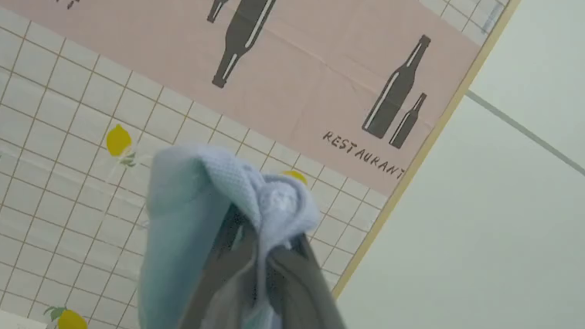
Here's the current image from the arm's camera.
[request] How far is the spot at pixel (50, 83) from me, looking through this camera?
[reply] About 0.504 m from the camera.
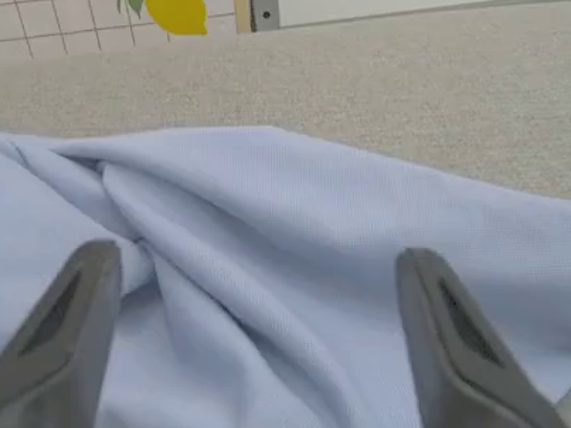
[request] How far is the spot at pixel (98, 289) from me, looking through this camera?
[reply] About 0.092 m from the camera.
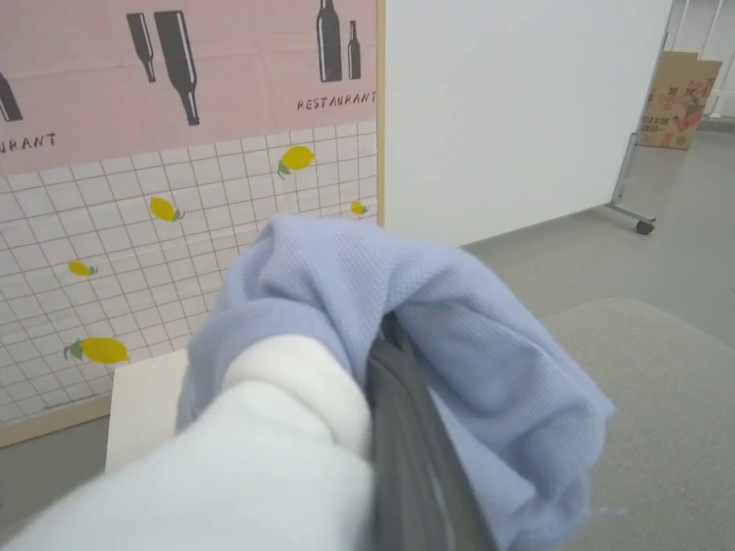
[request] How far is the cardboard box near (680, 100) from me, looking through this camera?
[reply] About 2.295 m from the camera.
